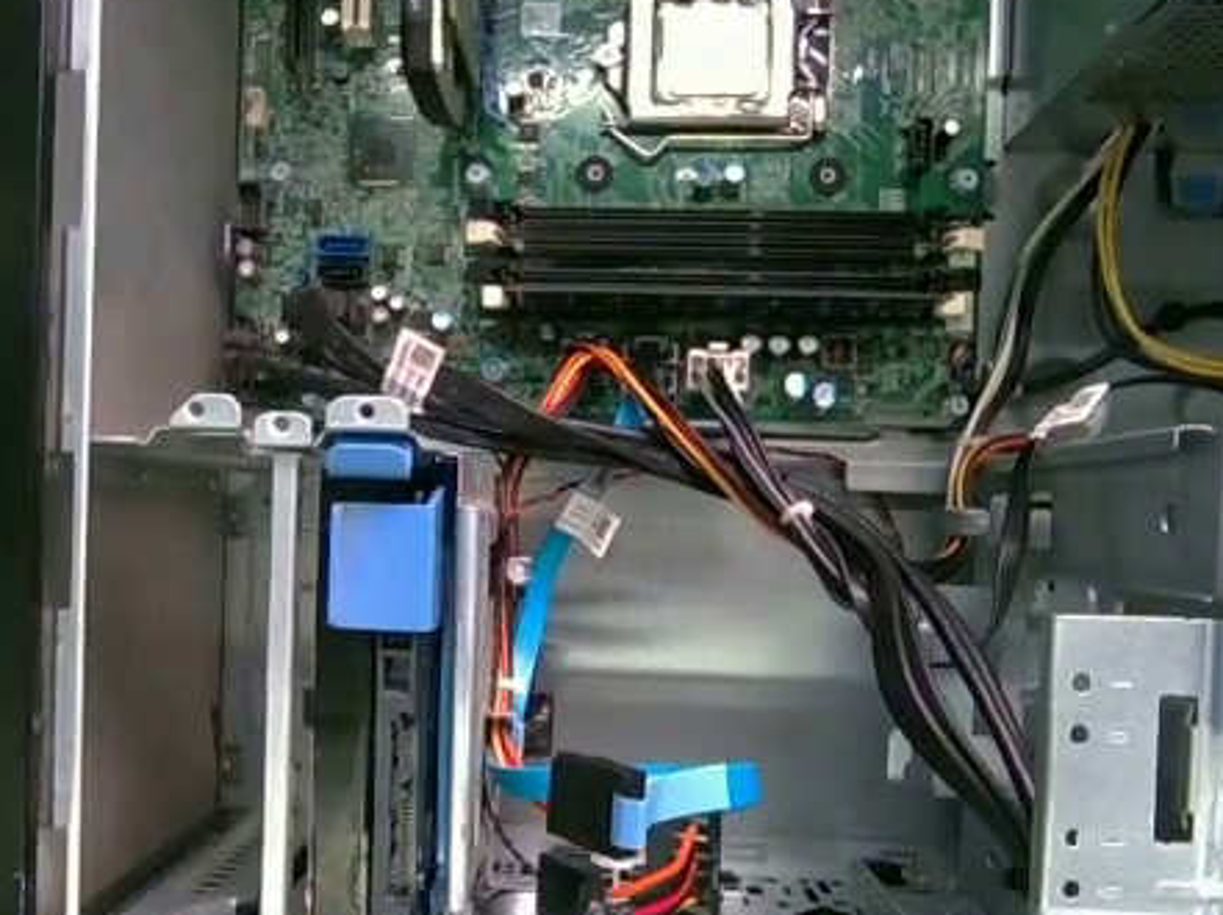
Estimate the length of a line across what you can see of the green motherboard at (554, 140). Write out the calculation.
Physical size ≈ 24.5 cm
Endpoints: (242, 133), (985, 152)
Size in pixels = √((985 - 242)² + (152 - 133)²) = 743 px
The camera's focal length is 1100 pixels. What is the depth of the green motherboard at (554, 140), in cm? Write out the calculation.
Distance from the camera = focal length × physical size / size in pixels = 1100 × 24.5 / 743 = 36.3 cm
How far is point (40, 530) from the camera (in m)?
0.219
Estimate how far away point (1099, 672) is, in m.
0.210
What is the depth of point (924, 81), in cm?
35.3
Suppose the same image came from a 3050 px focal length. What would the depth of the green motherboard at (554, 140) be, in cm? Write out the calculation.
Distance from the camera = focal length × physical size / size in pixels = 3050 × 24.5 / 743 = 100.6 cm
